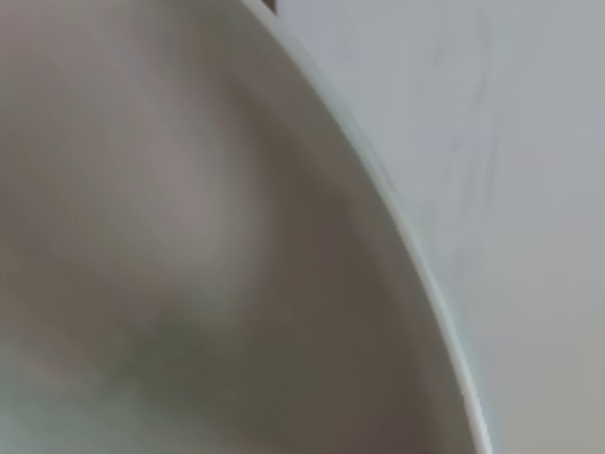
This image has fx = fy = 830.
Tell me the distance from the viewpoint to the point at (426, 16). Use a full sentence.
=> The estimated depth of the point at (426, 16) from the camera is 504 millimeters.
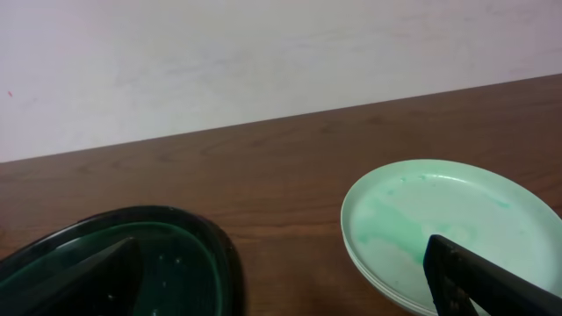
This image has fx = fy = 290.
Tell me the distance from the viewpoint to the point at (119, 16). Use a full sentence.
=> The estimated depth of the point at (119, 16) from the camera is 536 millimeters.
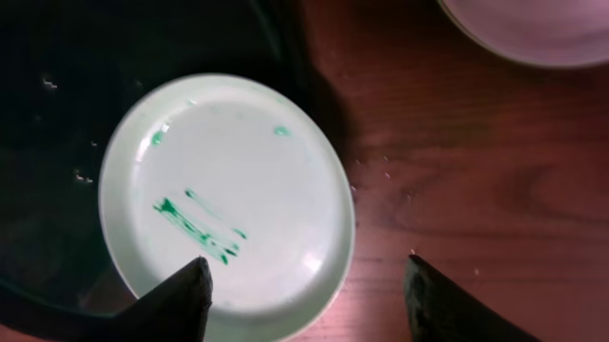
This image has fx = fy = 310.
Tell me the distance from the viewpoint to the point at (26, 152). Use a full sentence.
=> The estimated depth of the point at (26, 152) from the camera is 244 millimeters.
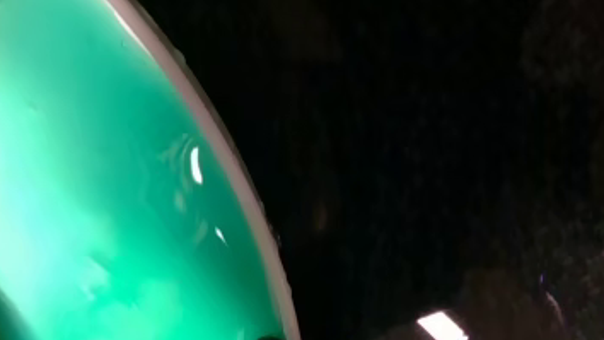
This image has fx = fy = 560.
Tell me the distance from the viewpoint to the point at (304, 164). Use a full sentence.
=> The estimated depth of the point at (304, 164) from the camera is 90 millimeters.
